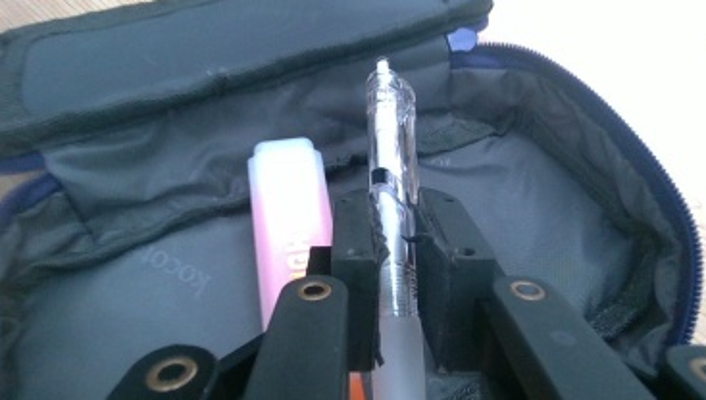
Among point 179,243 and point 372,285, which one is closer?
point 372,285

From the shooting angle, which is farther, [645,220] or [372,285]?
[645,220]

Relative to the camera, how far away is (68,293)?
132mm

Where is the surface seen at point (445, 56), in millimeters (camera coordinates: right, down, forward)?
(38, -58, 170)

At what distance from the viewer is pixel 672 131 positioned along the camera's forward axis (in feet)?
0.649

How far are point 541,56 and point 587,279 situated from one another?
0.086 metres

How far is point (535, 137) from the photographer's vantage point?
178mm

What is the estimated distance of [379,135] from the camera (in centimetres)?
10.2

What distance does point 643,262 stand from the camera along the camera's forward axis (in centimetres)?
14.1

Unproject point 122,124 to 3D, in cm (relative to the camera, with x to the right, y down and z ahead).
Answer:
(-7.8, -2.6, 14.2)

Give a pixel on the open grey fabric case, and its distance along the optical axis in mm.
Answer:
[568,183], 166 mm

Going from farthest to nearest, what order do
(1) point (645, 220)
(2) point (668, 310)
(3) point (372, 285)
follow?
(1) point (645, 220)
(2) point (668, 310)
(3) point (372, 285)

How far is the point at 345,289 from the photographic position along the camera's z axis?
0.226 ft

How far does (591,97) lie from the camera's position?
14.9 centimetres

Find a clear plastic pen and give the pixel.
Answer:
[389, 131]

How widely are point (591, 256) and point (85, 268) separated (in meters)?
0.173

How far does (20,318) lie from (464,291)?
0.438 ft

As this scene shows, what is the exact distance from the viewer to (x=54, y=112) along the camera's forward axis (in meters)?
0.136
